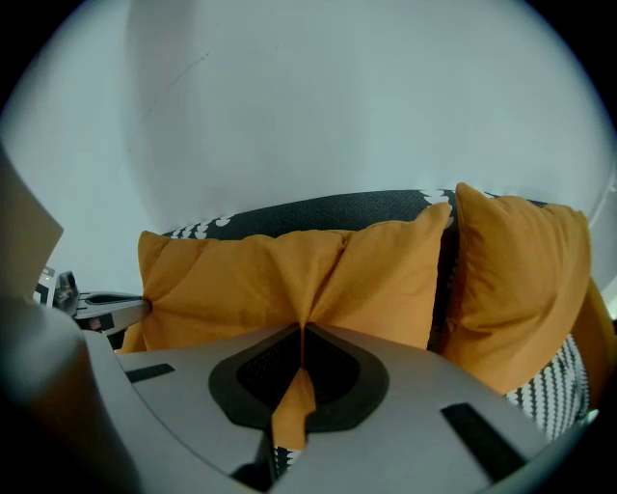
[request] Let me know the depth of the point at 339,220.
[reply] 21.2 cm
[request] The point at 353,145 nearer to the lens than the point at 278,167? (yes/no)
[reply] yes
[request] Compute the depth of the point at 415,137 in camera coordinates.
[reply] 14.8 cm
